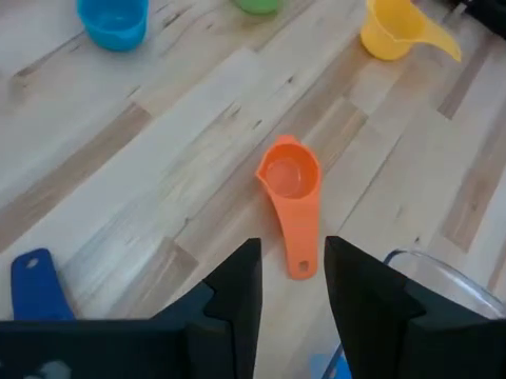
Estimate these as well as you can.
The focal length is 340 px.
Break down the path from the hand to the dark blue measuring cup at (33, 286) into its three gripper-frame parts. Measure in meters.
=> 0.188 m to the left; 0.103 m down; 0.125 m forward
